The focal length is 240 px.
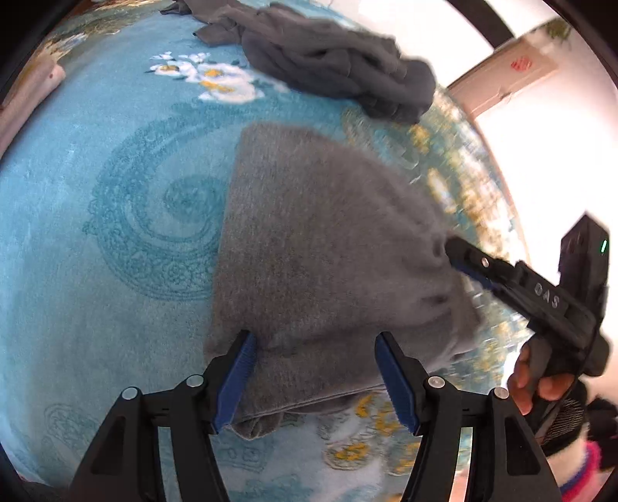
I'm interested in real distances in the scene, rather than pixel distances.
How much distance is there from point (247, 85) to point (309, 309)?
270 millimetres

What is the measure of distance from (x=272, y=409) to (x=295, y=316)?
0.054 m

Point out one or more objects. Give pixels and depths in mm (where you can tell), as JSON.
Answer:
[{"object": "crumpled dark grey garment", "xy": [328, 58]}, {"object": "folded grey sweater", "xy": [321, 247], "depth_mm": 145}, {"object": "blue patterned carpet", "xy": [97, 162]}]

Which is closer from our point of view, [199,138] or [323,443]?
[323,443]

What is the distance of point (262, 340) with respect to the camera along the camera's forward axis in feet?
0.403

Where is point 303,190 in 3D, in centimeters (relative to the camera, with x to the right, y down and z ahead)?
(-0.6, -5.4, 15.3)

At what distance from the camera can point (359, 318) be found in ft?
0.465

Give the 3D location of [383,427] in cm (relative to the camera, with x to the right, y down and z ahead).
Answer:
(6.0, 13.3, 16.5)

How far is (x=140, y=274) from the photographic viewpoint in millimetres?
121

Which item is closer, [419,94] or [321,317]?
[321,317]

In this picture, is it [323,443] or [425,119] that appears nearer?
[323,443]

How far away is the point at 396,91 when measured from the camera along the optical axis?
248mm

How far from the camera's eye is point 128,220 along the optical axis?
0.406ft

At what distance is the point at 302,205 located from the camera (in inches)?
5.91

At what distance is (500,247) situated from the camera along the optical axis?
420mm

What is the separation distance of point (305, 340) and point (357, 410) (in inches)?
3.32

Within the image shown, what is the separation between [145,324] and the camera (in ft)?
0.375

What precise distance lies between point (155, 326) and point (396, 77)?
40.7 centimetres
